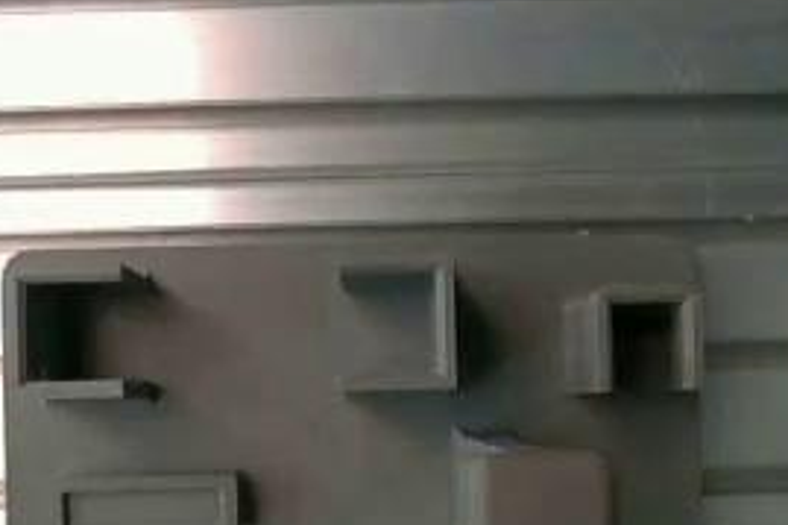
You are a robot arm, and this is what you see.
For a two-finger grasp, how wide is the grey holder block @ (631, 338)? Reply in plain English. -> It's about 1.6 inches across.
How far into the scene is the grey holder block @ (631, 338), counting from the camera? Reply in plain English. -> It's 13.8 inches away.
